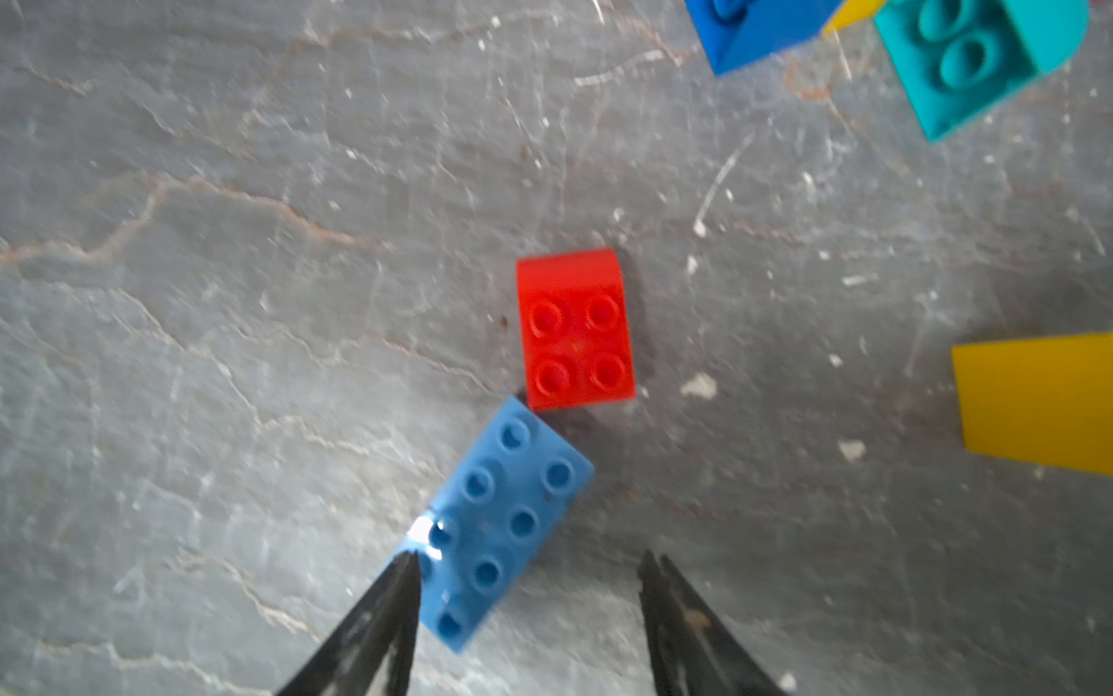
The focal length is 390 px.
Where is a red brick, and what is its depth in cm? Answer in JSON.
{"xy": [575, 327], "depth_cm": 11.3}
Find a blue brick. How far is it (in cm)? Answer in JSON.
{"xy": [499, 518], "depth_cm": 10.8}
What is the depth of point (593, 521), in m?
0.128
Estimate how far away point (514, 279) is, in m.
0.135
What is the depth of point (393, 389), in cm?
13.5
